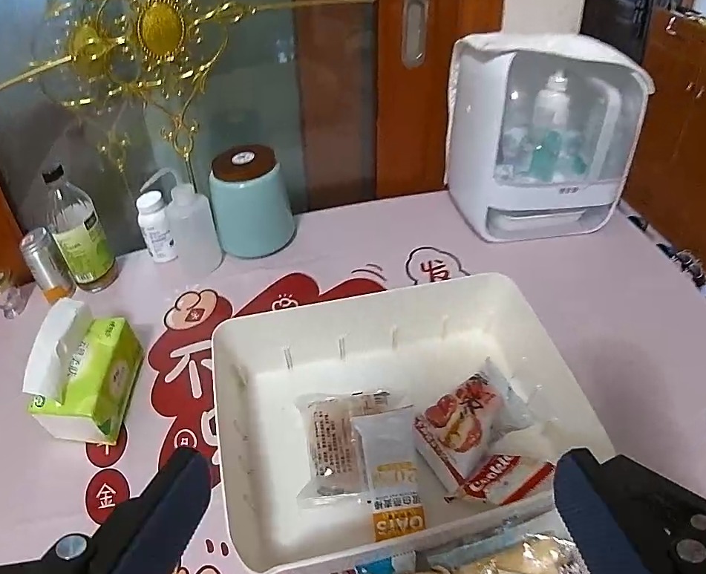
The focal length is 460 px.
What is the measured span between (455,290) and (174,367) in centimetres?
33.3

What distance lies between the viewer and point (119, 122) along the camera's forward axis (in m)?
0.574

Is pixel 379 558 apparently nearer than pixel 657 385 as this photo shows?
Yes

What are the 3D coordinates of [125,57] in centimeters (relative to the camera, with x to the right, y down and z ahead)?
(-30.8, -31.6, 50.8)

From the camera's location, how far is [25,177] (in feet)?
1.829

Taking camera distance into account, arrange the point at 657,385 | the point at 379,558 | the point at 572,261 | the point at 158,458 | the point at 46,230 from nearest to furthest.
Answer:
the point at 379,558, the point at 158,458, the point at 657,385, the point at 46,230, the point at 572,261

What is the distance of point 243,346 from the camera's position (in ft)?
1.506

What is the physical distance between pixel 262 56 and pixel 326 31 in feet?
0.316

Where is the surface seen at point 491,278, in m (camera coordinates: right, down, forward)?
(0.148, -0.011, 0.476)

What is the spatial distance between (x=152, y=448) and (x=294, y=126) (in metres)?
0.496

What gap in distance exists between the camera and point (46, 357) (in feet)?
1.259

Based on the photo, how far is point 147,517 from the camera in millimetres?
78

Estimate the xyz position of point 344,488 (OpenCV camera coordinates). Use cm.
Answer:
(-0.8, 17.0, 36.3)

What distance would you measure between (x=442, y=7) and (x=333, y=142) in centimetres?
27.3

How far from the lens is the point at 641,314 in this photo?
0.546m

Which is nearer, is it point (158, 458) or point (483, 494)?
point (483, 494)

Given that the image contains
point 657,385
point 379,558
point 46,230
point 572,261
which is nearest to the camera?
point 379,558

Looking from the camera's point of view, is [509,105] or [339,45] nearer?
[509,105]

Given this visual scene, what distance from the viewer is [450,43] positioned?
1.985ft

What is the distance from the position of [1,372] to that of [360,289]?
0.530 meters

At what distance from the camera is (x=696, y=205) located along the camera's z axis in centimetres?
164.2

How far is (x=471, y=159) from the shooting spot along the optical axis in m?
0.592

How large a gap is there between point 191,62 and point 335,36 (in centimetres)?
20.4
